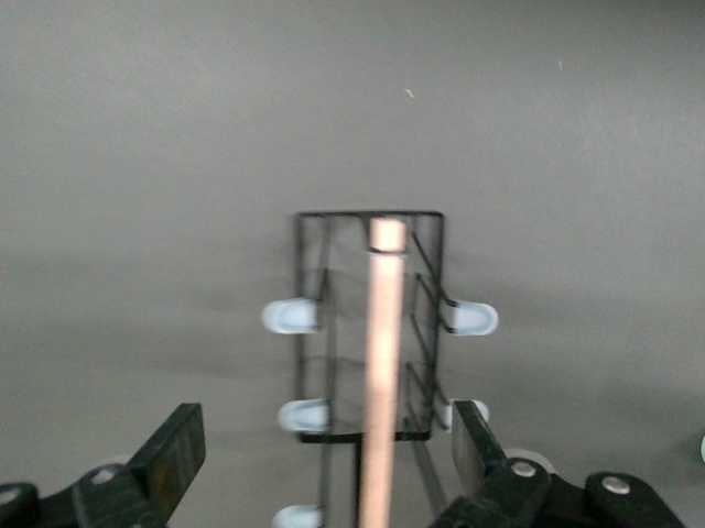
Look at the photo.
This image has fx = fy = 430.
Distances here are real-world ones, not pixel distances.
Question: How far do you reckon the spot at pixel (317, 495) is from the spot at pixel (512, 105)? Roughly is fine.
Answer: 43 cm

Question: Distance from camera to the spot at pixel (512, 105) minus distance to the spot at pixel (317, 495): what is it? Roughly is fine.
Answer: -8 cm

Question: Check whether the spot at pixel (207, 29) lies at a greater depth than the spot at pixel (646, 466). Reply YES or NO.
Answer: NO

